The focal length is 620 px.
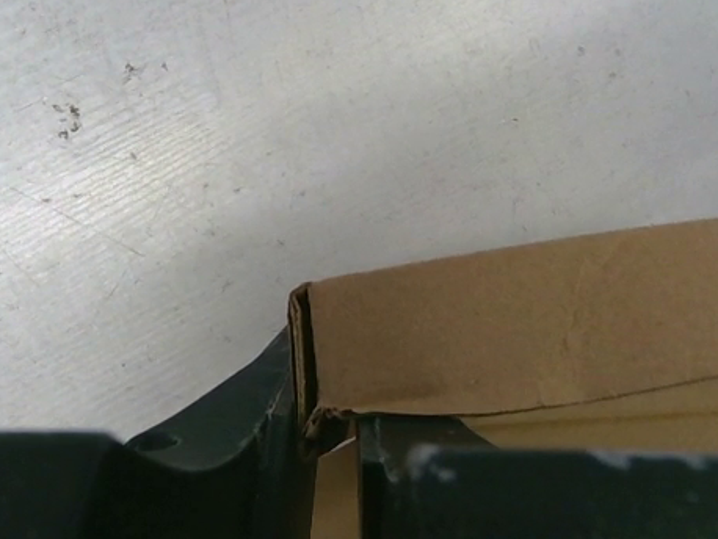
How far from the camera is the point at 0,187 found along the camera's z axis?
0.659 feet

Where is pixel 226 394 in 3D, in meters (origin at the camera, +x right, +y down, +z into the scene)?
(-0.020, 0.019, 0.095)

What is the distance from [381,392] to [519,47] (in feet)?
0.624

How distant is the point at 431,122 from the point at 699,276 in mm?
138

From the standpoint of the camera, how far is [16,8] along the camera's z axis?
19.8cm

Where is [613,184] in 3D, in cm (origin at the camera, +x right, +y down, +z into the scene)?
(10.7, -3.6, 25.8)

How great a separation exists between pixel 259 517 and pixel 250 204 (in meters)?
0.158

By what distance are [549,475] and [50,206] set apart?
0.686 ft

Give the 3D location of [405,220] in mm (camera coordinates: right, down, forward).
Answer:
(18, -19, 237)

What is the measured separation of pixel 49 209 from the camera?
0.674 ft

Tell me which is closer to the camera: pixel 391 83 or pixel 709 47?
pixel 391 83

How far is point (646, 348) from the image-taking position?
11.4 centimetres

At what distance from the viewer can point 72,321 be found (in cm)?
21.0

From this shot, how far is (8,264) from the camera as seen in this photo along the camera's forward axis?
20.4 centimetres

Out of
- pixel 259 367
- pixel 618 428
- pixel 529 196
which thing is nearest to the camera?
pixel 259 367

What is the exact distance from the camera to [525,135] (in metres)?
0.246

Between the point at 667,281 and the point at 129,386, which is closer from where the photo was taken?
the point at 667,281

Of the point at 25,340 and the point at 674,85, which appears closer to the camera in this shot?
the point at 25,340

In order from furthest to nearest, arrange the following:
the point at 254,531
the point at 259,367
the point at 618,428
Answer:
the point at 618,428 > the point at 259,367 > the point at 254,531

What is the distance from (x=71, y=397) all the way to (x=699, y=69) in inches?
11.19

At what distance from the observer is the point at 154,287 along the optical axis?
21.6cm

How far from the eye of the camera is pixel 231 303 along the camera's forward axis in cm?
22.3

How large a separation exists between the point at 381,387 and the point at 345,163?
0.143 metres
